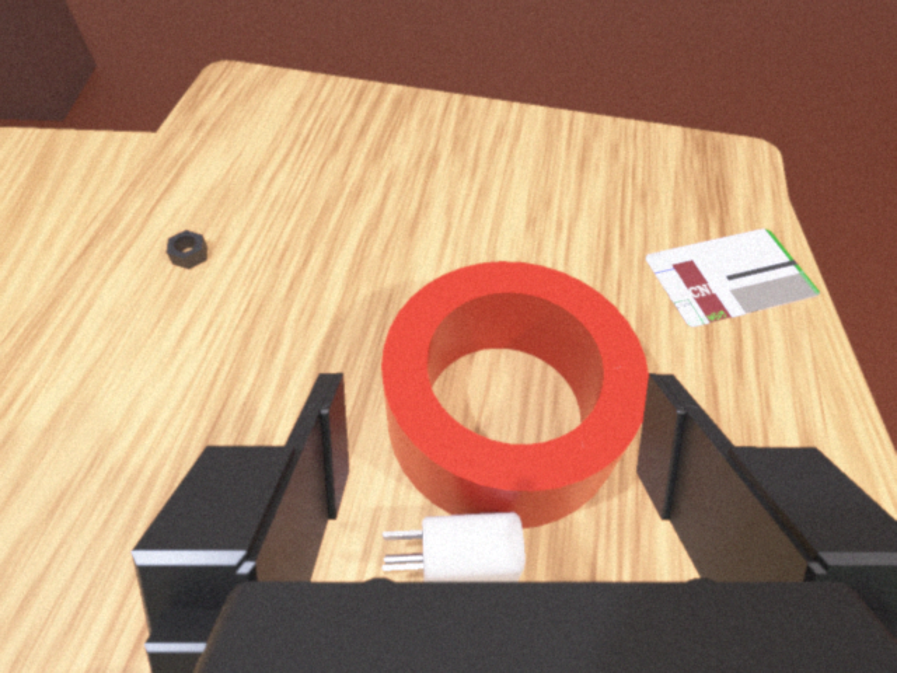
how far in front of the tool tip is the charger, along the approach
~7.3 centimetres
Current distance from fingertips to the card?
~28.1 centimetres
how far ahead of the gripper tips is the roll of tape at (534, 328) along its axis
~17.2 centimetres
